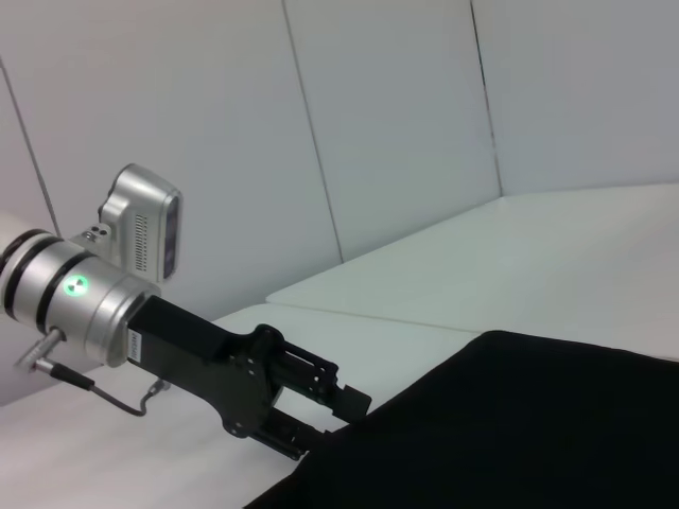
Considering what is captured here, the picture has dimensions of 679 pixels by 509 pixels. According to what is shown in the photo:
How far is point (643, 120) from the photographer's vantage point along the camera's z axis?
103.0 centimetres

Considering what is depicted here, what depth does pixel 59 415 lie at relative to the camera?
644mm

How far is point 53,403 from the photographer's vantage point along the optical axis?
68.5 cm

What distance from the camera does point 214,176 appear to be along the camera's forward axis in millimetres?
910

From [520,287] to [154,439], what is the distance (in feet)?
1.313

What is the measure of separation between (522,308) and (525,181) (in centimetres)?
63.5

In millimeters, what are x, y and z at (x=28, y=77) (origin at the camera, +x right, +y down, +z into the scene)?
(-377, -211, 769)

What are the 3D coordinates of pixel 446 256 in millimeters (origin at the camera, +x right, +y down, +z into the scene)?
(143, 0, 916)

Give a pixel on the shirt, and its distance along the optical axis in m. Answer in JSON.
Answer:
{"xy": [508, 424], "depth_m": 0.399}

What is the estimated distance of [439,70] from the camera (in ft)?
3.734

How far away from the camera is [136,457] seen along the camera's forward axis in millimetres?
510

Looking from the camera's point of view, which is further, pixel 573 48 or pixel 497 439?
pixel 573 48

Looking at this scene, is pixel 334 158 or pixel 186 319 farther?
pixel 334 158

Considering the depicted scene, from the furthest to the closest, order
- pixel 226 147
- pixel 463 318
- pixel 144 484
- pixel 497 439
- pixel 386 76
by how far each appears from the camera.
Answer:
pixel 386 76 > pixel 226 147 > pixel 463 318 > pixel 144 484 > pixel 497 439

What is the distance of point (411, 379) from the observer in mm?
531

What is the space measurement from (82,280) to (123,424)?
0.743ft

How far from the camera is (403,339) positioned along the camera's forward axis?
0.625 m

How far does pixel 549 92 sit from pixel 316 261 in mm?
507
